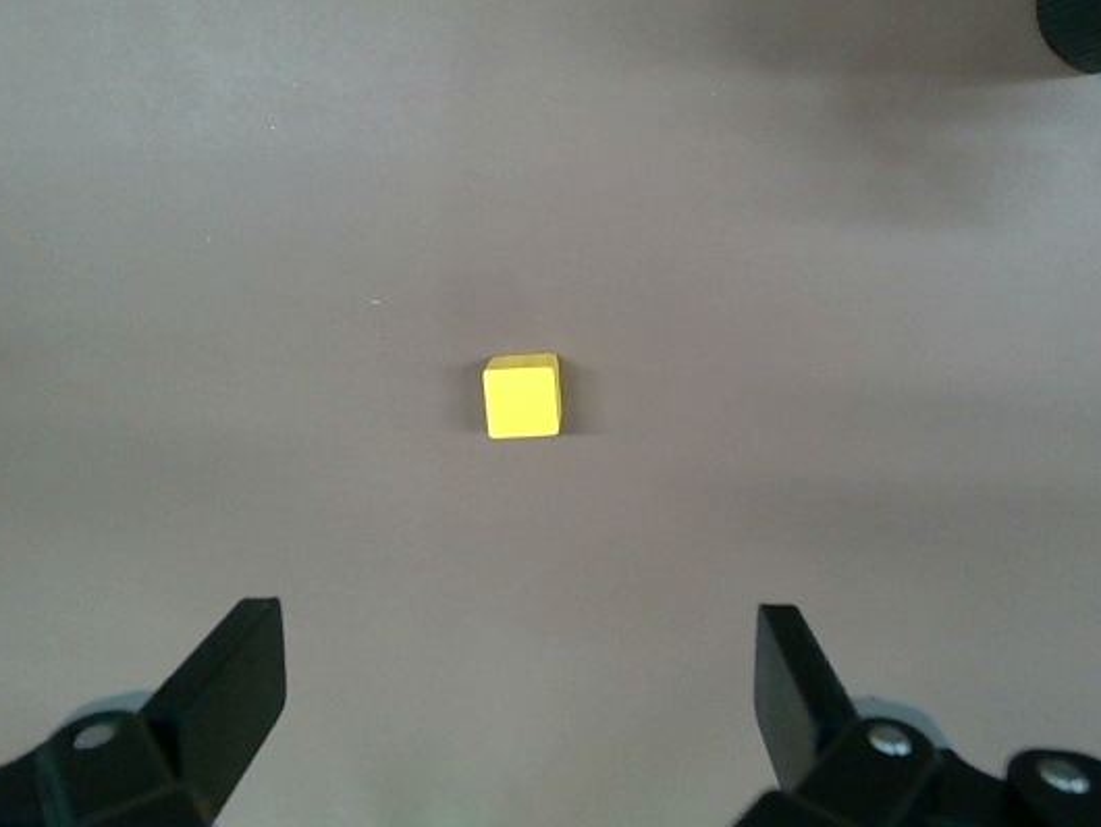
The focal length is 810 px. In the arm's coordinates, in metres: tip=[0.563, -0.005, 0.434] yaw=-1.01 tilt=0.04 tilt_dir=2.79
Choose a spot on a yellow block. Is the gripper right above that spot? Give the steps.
Yellow block: at (522, 395)
Where the gripper would land: (580, 328)
Error right in the image ≈ -0.039 m
Error up in the image ≈ -0.039 m
Image right, in the arm's axes = (cos(yaw), sin(yaw)) = (cos(-1.01), sin(-1.01)) = (0.532, -0.847)
Image up, in the arm's axes = (-sin(yaw), cos(yaw)) = (0.847, 0.532)
Move = error right * image right + error up * image up = -0.039 * (0.532, -0.847) + (-0.039) * (0.847, 0.532) = (-0.054, 0.012) m
Goal = tip + move = (0.563, -0.005) + (-0.054, 0.012) = (0.509, 0.007) m
Distance to move = sqrt((-0.054)^2 + 0.012^2) = 0.055 m
Lined up (within 0.02 m)? 0.055 >= 0.02, so no
